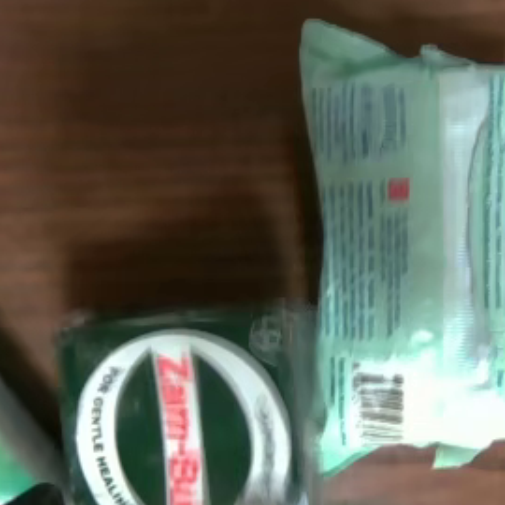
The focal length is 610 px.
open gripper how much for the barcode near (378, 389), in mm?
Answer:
12 mm
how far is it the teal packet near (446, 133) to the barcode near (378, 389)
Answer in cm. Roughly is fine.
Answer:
7 cm
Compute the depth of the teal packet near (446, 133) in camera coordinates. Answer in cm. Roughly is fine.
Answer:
15 cm
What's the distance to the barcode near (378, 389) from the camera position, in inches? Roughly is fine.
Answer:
6 in
